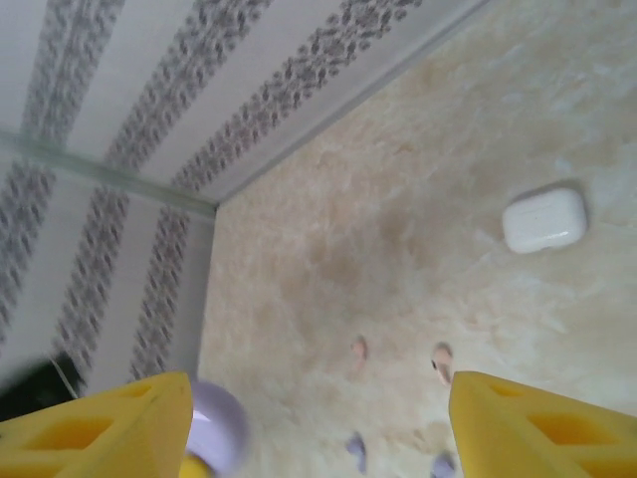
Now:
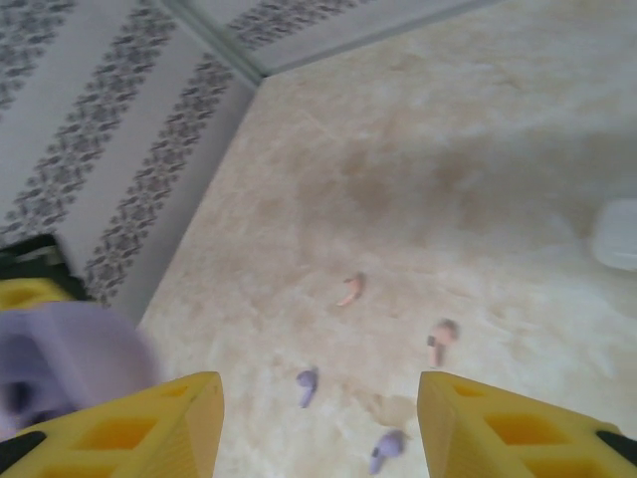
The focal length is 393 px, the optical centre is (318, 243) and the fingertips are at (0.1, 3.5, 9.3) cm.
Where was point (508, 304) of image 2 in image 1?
[476, 310]
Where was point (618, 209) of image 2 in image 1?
[514, 211]
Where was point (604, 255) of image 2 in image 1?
[519, 247]
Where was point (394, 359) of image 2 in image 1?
[415, 394]
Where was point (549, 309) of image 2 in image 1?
[504, 301]
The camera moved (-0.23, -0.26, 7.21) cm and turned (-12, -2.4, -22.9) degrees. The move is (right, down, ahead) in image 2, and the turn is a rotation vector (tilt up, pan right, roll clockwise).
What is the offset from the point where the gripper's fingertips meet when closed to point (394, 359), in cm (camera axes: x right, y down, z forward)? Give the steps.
Same point in image 1: (415, 394)
Lens distortion: small
Corrected for the turn = (415, 394) rotated by (12, 2.4, 22.9) degrees = (378, 335)
Disparity in y = 335 - 359 = -24 px
Pixels from centre = 335 - 243 = 92 px
Depth = (focal length * move down - pixels from centre * move ahead) / disparity = (393 * (-0.26) - 92 * 7.21) / (-24) = (-102.18 - 663.32) / (-24) = -765.5 / (-24) = 31.9 cm
Right of the camera = (x - centre x) * depth / focal length = (394 - 318) * 31.9 / 393 = 6.2 cm
Down from the camera = (y - centre y) * depth / focal length = (359 - 243) * 31.9 / 393 = 9.4 cm
Offset = (right, down, depth) - fingertips = (6.2, 9.4, 31.9) - (0.1, 3.5, 9.3) = (6.1, 5.9, 22.6) cm
Between the fingers? no
